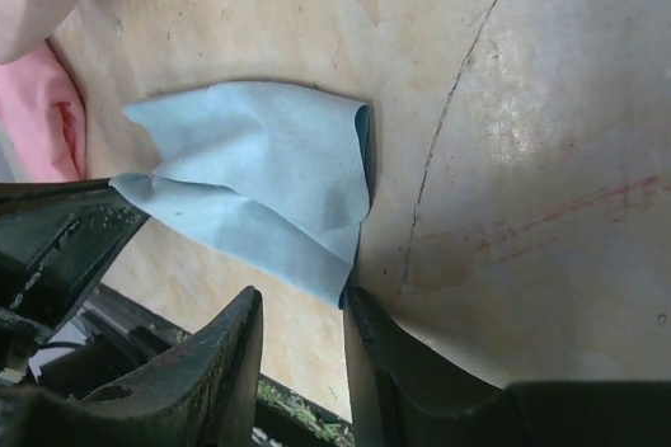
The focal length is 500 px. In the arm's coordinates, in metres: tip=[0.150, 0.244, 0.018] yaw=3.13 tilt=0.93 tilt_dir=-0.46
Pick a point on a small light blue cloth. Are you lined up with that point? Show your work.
Small light blue cloth: at (258, 179)
Where the gripper would land if lowered vertically: (328, 284)
Error right in the picture ≈ -0.030 m
Error up in the picture ≈ 0.026 m
Picture right, in the arm's axes = (cos(yaw), sin(yaw)) = (cos(3.13), sin(3.13)) = (-1.000, 0.012)
Picture up, in the arm's axes = (-sin(yaw), cos(yaw)) = (-0.012, -1.000)
Move = error right × picture right + error up × picture up = -0.030 × (-1.000, 0.012) + 0.026 × (-0.012, -1.000) = (0.030, -0.026) m
New position = tip + move = (0.150, 0.244) + (0.030, -0.026) = (0.180, 0.218) m
Length of the move = √(0.030² + (-0.026)²) = 0.040 m
Lined up (within 0.02 m)? 0.040 ≥ 0.02, so no
